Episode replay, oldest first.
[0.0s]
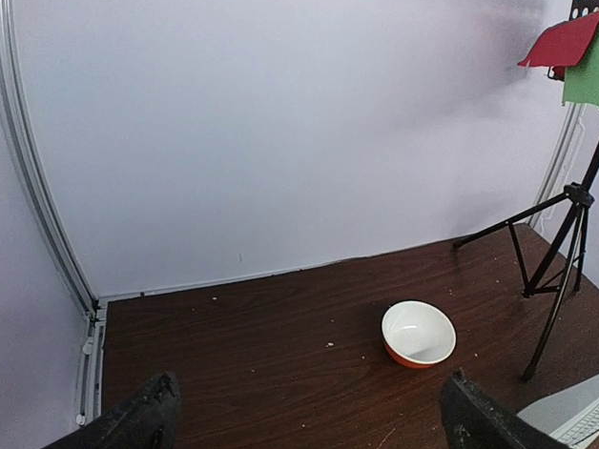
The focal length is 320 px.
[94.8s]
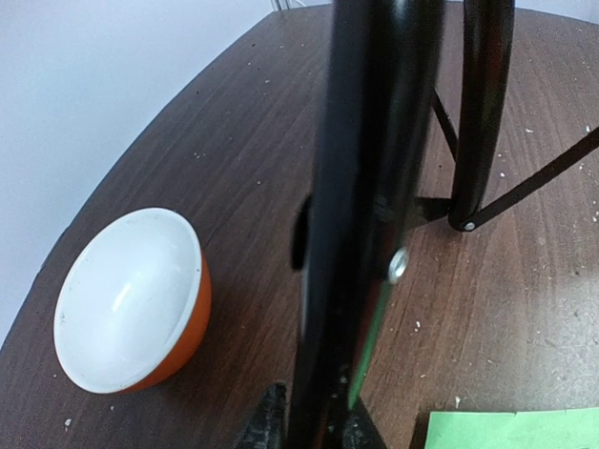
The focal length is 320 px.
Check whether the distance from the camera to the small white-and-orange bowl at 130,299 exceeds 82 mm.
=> Yes
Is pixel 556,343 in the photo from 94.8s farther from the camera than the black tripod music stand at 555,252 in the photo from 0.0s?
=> No
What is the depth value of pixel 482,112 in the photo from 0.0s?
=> Around 559 mm
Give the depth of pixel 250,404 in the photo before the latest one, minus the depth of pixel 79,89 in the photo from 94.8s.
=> 76 mm
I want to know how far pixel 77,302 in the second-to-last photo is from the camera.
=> Around 476 mm
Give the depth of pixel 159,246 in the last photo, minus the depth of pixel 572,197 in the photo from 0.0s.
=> -214 mm
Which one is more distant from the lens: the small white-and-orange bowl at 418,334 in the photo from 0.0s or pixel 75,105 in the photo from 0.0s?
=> The small white-and-orange bowl at 418,334 in the photo from 0.0s
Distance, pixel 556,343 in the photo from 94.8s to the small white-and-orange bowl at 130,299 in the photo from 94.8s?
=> Around 269 mm
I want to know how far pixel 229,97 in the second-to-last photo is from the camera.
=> Around 415 mm
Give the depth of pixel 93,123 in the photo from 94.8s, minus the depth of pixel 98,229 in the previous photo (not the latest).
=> -116 mm
